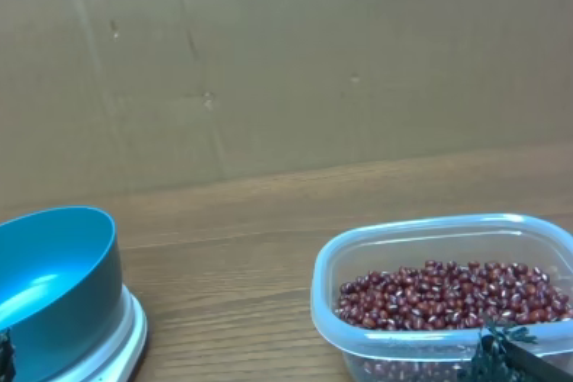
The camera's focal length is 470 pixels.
Q1. To blur out the part of the tub at (408, 374) for privacy, which half of the image can stay sharp, right or left?
A1. Left

Q2. Say someone nudges the bowl at (2, 295) straight toward the middle of the picture. Would it slide right or left?
A2. Right

